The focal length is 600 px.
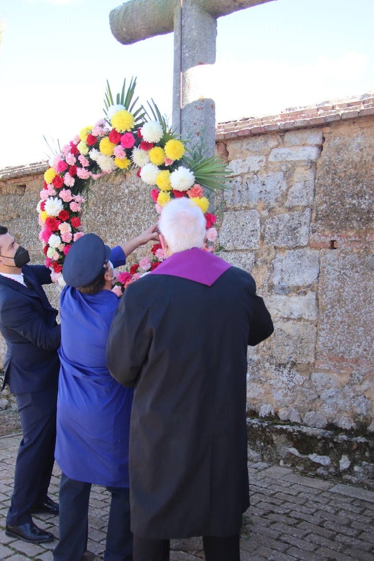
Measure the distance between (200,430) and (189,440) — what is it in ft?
0.23

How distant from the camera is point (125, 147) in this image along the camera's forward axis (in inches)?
147

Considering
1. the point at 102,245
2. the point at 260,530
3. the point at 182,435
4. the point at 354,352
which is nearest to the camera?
the point at 182,435

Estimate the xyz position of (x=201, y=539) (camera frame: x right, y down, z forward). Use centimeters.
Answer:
(9, 159, 360)

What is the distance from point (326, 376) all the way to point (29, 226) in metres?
4.31

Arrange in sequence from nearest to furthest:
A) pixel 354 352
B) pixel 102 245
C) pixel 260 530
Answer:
pixel 102 245
pixel 260 530
pixel 354 352

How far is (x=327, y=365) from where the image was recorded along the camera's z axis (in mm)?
4836

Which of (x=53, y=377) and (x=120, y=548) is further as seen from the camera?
(x=53, y=377)

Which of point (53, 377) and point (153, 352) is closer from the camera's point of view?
point (153, 352)

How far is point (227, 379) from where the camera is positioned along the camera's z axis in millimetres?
2584

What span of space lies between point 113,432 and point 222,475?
0.66m

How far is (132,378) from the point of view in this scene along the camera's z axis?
267cm

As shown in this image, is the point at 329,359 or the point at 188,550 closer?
the point at 188,550

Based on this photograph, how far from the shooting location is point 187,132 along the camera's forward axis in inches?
153

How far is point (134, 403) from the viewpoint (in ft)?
8.66

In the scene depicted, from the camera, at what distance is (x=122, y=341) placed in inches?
102

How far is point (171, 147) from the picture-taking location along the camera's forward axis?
11.6ft

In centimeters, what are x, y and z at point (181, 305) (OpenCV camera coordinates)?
(-2, 11, 254)

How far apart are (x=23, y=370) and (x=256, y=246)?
8.01 ft

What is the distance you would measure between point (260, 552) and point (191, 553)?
0.41 metres

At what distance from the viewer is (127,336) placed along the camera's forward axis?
257 centimetres

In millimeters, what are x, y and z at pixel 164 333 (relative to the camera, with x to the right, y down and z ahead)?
(-95, 225, 2529)

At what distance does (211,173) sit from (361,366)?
6.77 ft
